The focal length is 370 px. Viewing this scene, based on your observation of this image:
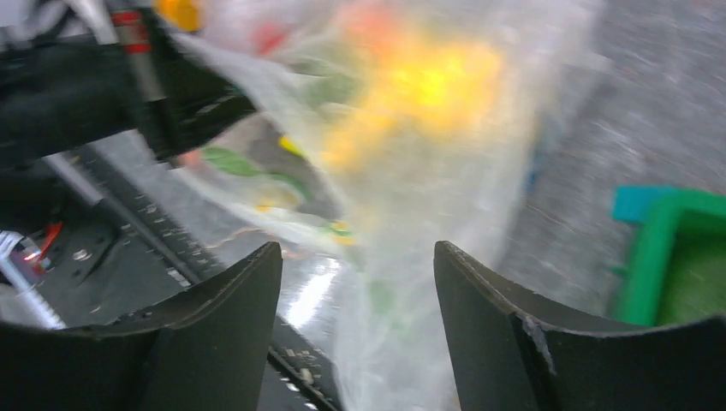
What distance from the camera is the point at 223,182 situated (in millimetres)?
300

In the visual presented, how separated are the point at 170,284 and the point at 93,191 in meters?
0.146

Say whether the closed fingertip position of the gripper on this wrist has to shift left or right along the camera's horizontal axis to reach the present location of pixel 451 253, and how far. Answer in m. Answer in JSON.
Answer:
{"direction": "right", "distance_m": 0.032}

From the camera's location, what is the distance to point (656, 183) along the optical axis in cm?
26.5

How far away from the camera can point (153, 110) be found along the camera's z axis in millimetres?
219

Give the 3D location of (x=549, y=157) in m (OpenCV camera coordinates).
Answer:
(0.146, -0.038, 0.285)

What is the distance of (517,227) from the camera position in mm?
282

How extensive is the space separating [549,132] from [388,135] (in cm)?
12.6

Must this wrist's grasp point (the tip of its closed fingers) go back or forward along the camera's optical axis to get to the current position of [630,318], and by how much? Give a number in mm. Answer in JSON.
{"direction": "forward", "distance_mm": 52}

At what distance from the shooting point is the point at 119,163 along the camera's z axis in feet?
1.272

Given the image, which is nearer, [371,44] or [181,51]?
[181,51]

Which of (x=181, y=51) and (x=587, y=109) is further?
(x=587, y=109)

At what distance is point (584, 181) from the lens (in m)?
0.276

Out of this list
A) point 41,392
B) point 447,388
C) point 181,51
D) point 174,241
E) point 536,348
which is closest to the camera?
point 41,392

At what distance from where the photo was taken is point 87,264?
0.362 m

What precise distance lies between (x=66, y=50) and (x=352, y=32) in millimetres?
210

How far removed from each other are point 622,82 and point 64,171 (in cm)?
54.4

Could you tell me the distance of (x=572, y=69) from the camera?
0.293 metres

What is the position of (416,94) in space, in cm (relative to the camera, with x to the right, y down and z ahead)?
(4.6, -9.3, 30.6)

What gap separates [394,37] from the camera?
320 millimetres

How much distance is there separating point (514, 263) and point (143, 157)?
14.57 inches

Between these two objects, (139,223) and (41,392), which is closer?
(41,392)

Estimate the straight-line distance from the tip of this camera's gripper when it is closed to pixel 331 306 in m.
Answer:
0.169

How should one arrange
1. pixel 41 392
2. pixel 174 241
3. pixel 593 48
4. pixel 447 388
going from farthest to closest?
pixel 174 241 > pixel 593 48 > pixel 447 388 > pixel 41 392

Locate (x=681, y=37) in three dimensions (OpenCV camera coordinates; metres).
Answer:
(0.243, -0.129, 0.279)

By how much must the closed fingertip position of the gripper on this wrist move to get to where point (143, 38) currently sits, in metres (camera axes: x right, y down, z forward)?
(-0.115, -0.108, 0.047)

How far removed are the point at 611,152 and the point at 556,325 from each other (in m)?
0.268
